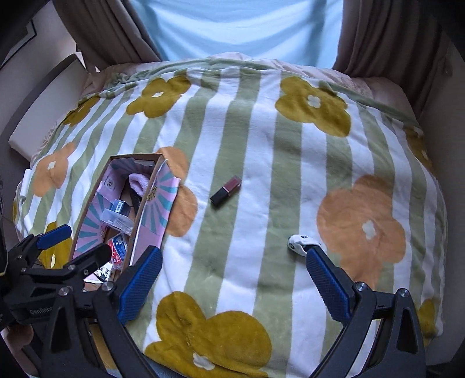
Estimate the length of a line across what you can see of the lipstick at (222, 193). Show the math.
Actual size ≈ 8.1 cm
Opposite edges: (212, 204), (240, 178)
Size in the image = √((240 − 212)² + (204 − 178)²) = 38 px
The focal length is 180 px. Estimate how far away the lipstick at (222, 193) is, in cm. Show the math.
Distance = focal length × actual size ÷ size in the image = 180 × 8.1 ÷ 38 = 38.4 cm
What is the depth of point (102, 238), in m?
0.339
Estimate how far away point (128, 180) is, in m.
0.416
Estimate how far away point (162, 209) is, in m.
0.347
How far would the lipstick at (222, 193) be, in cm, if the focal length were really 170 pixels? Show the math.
Distance = focal length × actual size ÷ size in the image = 170 × 8.1 ÷ 38 = 36.2 cm
